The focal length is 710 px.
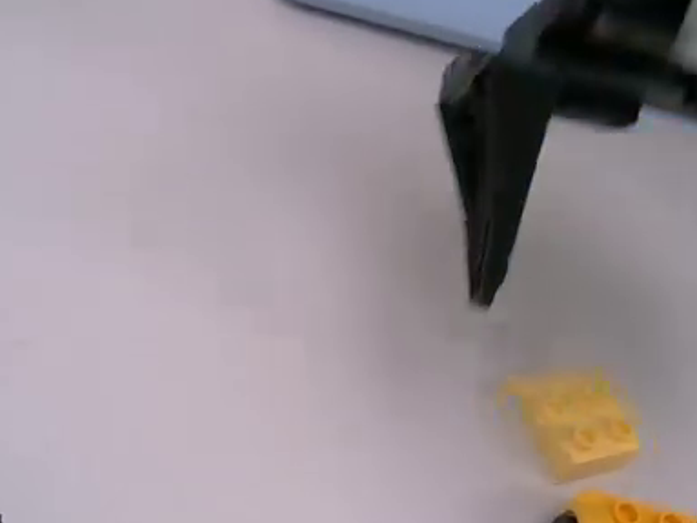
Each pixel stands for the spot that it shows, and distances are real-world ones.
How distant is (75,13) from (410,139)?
22.2 centimetres

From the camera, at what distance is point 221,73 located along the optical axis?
420mm

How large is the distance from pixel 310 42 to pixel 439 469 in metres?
0.292

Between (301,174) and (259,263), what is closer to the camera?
(259,263)

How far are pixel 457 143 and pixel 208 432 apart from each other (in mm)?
141

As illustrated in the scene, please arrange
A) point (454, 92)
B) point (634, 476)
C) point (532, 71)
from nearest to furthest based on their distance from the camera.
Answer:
point (532, 71) → point (454, 92) → point (634, 476)

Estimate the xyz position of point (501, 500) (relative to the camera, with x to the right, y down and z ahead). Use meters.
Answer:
(0.058, 0.091, 0.267)

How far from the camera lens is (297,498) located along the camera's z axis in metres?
0.256

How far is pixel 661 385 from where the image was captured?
1.030 feet

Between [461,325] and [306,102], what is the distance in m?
0.169

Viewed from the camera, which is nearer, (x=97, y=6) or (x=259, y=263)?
(x=259, y=263)

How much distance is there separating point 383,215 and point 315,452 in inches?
5.35

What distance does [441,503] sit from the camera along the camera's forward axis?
0.262 metres

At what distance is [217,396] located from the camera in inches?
10.97

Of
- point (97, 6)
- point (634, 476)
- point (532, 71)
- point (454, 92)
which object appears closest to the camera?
point (532, 71)

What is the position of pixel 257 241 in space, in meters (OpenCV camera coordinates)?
(-0.043, -0.009, 0.336)

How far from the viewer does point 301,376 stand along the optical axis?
0.291m

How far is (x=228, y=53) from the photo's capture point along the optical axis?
0.435m

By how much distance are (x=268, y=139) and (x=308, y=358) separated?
0.141 m

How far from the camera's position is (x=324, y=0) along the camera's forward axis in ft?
1.558

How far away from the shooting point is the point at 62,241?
0.319 meters

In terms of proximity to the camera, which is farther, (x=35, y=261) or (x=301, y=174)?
(x=301, y=174)

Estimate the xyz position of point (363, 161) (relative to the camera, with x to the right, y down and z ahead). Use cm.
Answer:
(0.8, -5.4, 38.6)
